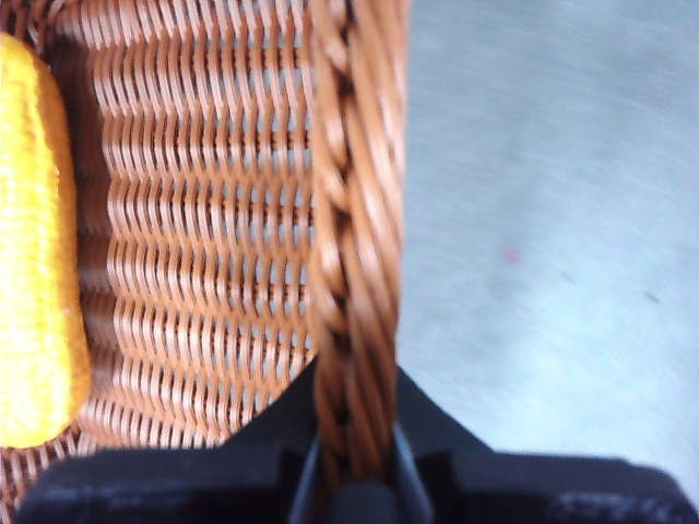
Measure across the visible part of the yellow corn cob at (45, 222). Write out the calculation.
Physical span ≈ 14.4 cm
Edge pixels: (45, 64), (45, 440)
Apparent span = 440 − 64 = 376 px
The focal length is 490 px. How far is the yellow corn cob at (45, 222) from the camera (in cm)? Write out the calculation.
Distance = focal length × physical span / apparent span = 490 × 14.4 / 376 = 18.8 cm
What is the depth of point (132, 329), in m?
0.20
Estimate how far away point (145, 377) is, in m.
0.20
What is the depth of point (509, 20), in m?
0.30
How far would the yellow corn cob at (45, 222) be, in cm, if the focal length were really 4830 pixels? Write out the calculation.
Distance = focal length × physical span / apparent span = 4830 × 14.4 / 376 = 185.0 cm
